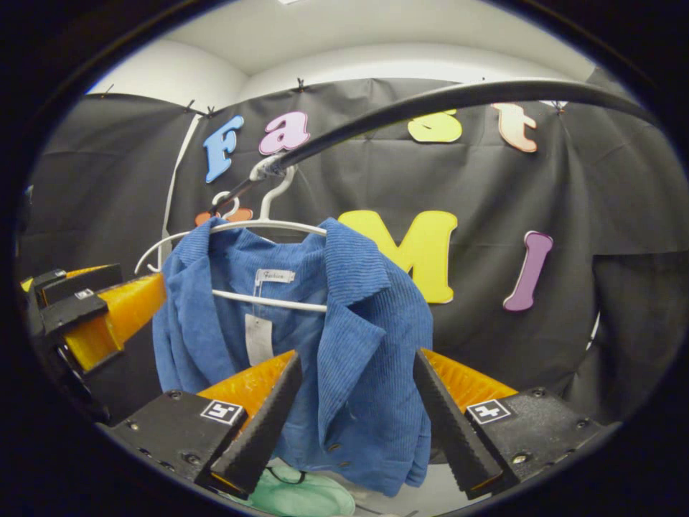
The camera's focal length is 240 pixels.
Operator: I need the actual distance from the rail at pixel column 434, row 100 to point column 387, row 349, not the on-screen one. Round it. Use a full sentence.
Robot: The rail at pixel column 434, row 100 and point column 387, row 349 are 23 centimeters apart.
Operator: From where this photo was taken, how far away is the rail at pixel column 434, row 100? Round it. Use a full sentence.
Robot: From the viewpoint of this photo, the rail at pixel column 434, row 100 is 10 centimeters away.
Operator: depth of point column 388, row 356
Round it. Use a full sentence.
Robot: The depth at point column 388, row 356 is 20 centimeters.
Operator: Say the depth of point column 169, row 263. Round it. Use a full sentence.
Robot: Point column 169, row 263 has a depth from the camera of 26 centimeters.
